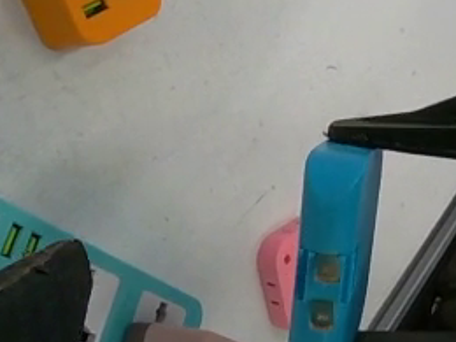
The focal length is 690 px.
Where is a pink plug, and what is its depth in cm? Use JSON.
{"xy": [279, 246], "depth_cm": 41.8}
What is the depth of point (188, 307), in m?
0.340
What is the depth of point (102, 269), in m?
0.294
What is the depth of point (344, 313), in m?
0.190
